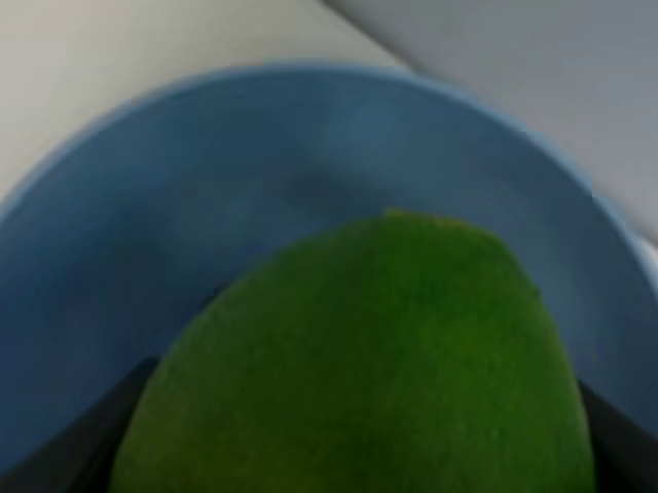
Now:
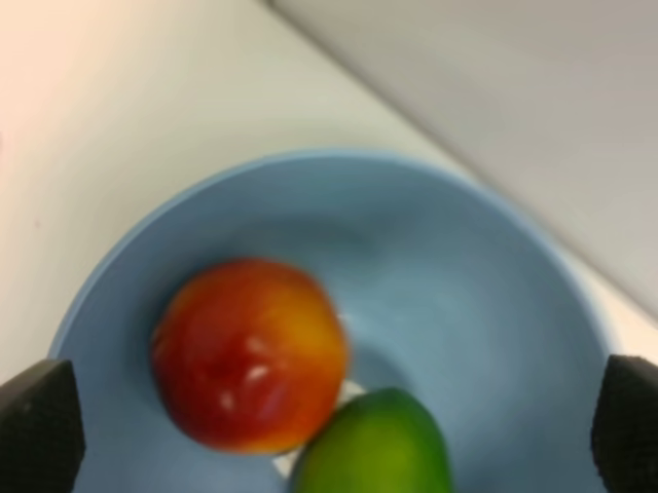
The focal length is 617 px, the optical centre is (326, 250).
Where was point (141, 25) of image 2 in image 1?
out of view
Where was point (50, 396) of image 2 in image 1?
on the gripper
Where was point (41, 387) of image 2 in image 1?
on the gripper
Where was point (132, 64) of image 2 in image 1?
[72, 20]
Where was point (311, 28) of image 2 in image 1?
out of view
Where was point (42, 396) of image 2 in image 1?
on the gripper
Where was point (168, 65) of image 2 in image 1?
[111, 20]
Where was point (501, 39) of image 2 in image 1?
out of view
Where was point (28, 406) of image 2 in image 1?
on the gripper
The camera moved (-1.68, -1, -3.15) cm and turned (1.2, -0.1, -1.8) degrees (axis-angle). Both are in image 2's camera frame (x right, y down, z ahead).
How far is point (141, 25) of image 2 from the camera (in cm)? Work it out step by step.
In image 1: out of view, so can't triangulate
Depth by eye: about 38.0 cm
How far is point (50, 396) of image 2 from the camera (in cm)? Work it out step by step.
In image 1: it moves with the camera, so can't triangulate
Depth by eye: about 10.5 cm
